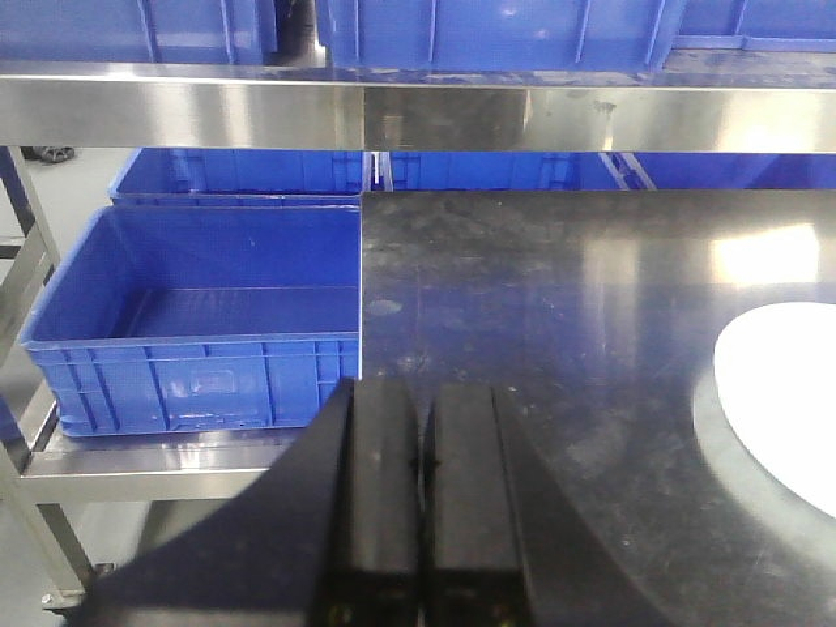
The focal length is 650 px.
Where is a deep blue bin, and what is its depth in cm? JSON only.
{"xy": [465, 35], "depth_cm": 55.0}
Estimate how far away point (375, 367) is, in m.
0.415
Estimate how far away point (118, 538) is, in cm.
119.0
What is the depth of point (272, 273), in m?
1.123
